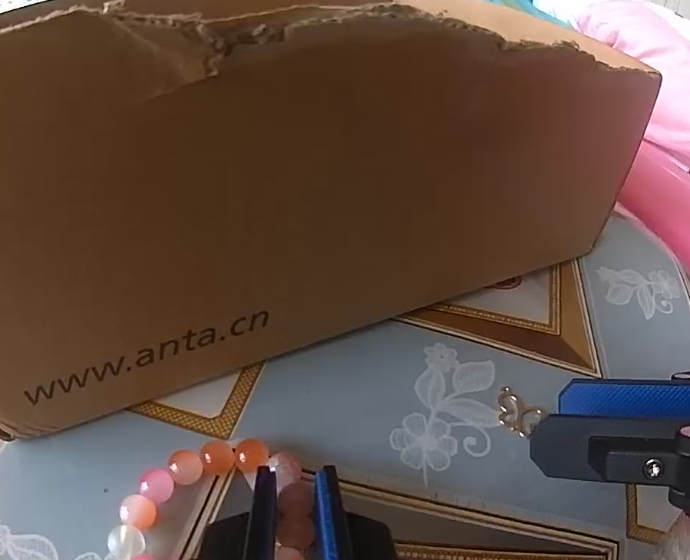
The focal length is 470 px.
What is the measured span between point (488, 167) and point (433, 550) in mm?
120

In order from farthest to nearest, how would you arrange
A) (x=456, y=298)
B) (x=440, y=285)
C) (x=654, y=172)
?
1. (x=654, y=172)
2. (x=456, y=298)
3. (x=440, y=285)

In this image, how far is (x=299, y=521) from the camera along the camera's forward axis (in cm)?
11.0

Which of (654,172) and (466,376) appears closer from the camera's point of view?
(466,376)

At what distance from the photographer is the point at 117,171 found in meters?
0.088

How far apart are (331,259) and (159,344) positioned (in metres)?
0.056

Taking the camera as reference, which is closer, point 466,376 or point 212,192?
point 212,192

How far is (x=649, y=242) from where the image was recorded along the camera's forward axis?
10.39 inches

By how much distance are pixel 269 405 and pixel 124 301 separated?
5.9cm

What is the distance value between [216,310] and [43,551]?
0.085 metres

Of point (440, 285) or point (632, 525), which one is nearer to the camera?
point (632, 525)

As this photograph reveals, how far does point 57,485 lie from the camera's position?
0.357 feet

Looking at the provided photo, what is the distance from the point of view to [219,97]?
90mm

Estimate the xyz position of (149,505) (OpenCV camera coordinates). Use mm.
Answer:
(-51, 58, 105)

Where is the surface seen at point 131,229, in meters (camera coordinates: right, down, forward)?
(-0.047, -0.013, 0.098)

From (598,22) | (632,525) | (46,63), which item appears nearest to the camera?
(46,63)

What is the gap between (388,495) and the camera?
12.6cm

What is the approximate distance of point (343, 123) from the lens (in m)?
0.112

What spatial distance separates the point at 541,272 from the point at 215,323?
0.176 m

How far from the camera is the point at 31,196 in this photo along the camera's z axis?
79 mm

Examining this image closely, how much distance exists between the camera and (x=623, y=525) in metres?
0.127

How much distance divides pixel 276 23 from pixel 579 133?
0.135 metres

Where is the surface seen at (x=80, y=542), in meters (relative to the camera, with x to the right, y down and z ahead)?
(-0.070, 0.068, 0.097)
